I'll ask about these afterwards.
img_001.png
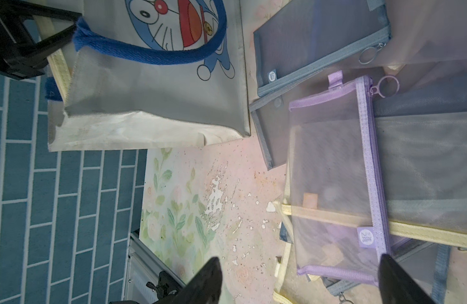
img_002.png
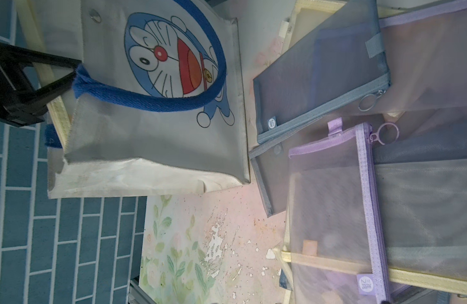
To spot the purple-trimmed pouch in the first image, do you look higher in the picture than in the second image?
Yes
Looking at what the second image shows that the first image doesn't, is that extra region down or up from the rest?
Up
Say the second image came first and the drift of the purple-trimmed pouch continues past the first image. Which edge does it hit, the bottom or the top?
The top
